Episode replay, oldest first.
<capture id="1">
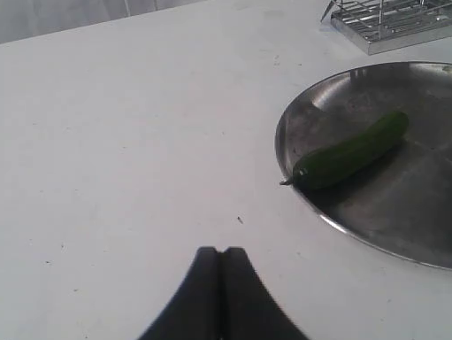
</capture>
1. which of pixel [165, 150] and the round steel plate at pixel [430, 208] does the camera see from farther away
Pixel [165, 150], I'd say.
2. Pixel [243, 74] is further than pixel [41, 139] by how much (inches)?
by 2.9 inches
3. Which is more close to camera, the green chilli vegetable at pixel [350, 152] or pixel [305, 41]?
The green chilli vegetable at pixel [350, 152] is nearer.
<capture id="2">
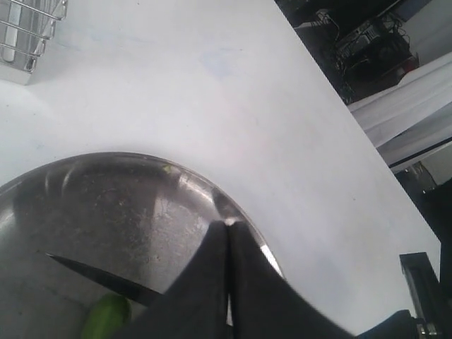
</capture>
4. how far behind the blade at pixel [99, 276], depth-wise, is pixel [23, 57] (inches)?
1.4 inches farther.
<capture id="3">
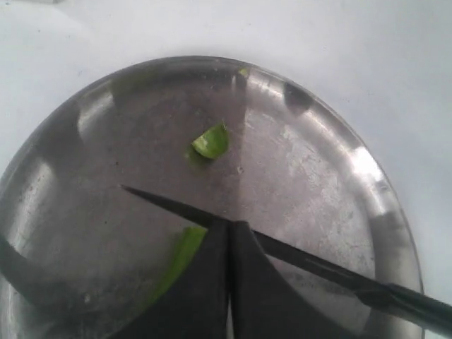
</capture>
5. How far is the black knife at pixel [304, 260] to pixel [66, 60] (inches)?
Estimated: 7.5 inches.
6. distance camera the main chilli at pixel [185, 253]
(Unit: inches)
7.4 inches from the camera.
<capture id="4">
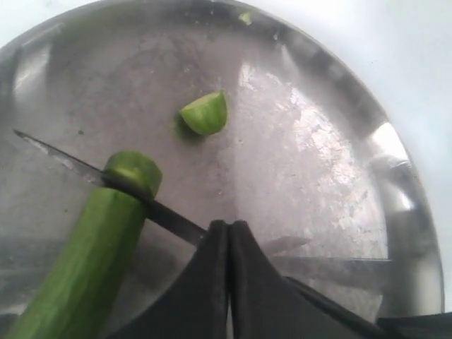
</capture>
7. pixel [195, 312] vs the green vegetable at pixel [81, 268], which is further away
That's the green vegetable at pixel [81, 268].
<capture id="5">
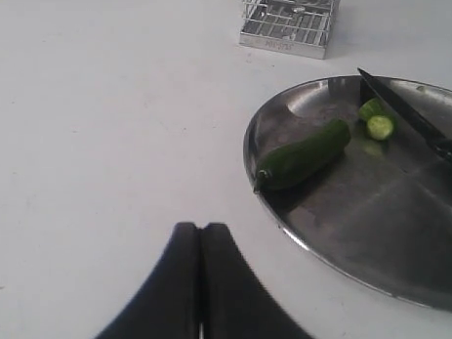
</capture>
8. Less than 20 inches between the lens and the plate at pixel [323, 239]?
Yes
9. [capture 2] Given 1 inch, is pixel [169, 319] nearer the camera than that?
No
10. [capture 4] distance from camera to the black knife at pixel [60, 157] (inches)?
Around 5.7 inches.
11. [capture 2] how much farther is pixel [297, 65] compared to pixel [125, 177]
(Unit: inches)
About 14.5 inches.
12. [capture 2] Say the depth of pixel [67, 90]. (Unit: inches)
That's 10.9 inches.
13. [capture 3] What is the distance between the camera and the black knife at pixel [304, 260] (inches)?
It's roughly 8.8 inches from the lens.
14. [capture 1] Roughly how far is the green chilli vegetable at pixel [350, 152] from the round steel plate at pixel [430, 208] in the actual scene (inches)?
I'd say 2.6 inches.
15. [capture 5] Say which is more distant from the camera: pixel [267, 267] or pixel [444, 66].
Pixel [444, 66] is the more distant one.
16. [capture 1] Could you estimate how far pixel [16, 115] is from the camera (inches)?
The depth is 18.2 inches.
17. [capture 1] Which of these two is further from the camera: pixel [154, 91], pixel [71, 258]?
Pixel [154, 91] is the farther one.
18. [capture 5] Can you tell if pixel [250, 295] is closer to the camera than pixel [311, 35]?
Yes
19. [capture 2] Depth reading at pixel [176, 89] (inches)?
Its depth is about 14.6 inches.
